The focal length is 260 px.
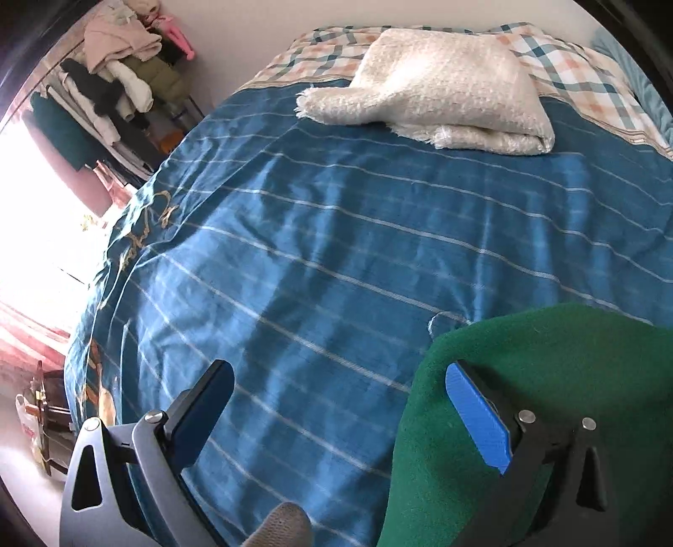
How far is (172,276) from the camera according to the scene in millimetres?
294

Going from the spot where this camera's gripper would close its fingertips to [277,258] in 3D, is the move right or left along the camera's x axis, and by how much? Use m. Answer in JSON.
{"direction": "left", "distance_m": 0.061}

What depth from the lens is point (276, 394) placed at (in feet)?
0.648

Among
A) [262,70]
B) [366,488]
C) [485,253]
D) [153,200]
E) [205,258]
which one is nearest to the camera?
[366,488]

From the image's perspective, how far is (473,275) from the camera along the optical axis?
0.639ft

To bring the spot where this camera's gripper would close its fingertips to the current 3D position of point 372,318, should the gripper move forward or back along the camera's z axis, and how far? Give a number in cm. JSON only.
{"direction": "forward", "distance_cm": 7.5}

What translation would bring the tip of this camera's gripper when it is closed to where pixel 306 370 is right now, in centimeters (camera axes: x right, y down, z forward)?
(-2.6, 3.8, 7.0)

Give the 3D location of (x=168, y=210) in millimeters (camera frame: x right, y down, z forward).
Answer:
(-297, -125, 364)

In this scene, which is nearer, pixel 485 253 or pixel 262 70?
pixel 485 253

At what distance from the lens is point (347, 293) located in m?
0.220

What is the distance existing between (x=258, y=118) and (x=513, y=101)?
43.2 cm

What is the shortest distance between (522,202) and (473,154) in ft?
0.294

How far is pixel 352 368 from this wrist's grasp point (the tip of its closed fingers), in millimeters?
71

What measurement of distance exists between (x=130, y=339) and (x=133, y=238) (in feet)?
0.655

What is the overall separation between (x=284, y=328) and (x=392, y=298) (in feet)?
0.316

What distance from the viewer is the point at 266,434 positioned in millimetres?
184

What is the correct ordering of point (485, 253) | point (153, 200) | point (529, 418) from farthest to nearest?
point (153, 200) > point (485, 253) > point (529, 418)

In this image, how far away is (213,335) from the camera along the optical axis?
9.32 inches

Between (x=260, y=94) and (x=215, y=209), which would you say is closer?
(x=215, y=209)

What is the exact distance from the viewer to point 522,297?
17.3 cm

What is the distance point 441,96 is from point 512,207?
0.503ft

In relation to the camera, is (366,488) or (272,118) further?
(272,118)

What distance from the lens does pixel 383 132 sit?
0.308 metres

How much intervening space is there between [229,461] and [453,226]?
30.2cm

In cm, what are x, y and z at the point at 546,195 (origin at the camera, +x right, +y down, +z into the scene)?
(22.4, -9.2, 19.8)

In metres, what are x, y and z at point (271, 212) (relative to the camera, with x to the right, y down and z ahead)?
(-0.078, -0.080, 0.284)

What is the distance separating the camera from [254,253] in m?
0.266
